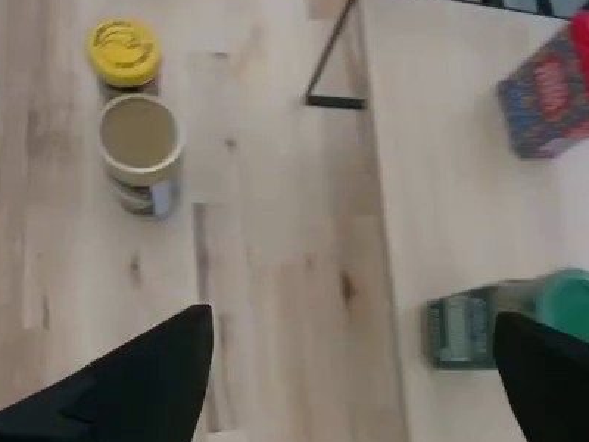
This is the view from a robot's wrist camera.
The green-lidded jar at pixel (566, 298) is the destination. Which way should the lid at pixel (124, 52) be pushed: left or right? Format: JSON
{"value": "right"}
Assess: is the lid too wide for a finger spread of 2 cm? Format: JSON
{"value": true}
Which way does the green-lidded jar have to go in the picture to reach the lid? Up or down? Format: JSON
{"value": "up"}
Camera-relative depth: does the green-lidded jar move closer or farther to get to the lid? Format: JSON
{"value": "farther"}
